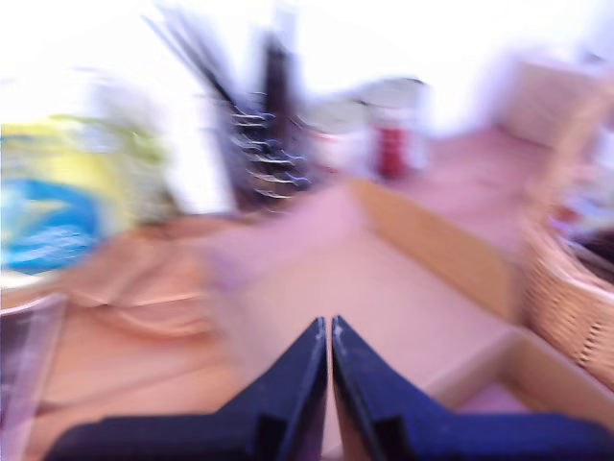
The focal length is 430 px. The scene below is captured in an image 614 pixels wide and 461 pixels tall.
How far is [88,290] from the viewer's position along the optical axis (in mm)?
511

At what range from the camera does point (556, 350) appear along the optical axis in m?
0.35

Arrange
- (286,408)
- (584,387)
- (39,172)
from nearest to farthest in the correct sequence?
(286,408)
(584,387)
(39,172)

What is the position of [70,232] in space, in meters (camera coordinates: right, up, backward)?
(-0.287, 0.003, -0.515)

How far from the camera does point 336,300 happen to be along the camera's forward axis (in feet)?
1.31

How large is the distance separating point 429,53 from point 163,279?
19.51 inches

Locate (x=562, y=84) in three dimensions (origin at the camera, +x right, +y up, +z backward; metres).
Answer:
(0.351, 0.214, -0.615)

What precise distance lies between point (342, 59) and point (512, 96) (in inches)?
10.99

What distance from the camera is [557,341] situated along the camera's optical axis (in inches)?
13.80

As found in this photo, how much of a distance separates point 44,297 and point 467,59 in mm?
678

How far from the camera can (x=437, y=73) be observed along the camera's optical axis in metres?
0.67

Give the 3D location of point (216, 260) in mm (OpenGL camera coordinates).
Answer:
(-92, -24, -409)

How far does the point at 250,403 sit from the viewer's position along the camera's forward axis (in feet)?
0.27

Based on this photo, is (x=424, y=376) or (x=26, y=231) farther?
(x=26, y=231)

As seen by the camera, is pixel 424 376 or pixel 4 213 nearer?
pixel 424 376

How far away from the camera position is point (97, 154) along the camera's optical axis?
0.48 meters

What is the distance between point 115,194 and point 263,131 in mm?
191

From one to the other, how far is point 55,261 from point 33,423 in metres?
0.20

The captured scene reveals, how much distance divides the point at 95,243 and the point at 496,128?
25.43 inches

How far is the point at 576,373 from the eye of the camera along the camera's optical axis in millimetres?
328

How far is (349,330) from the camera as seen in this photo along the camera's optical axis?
11.8cm

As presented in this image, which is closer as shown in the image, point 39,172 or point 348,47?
point 39,172

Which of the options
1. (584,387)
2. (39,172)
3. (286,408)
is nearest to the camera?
(286,408)
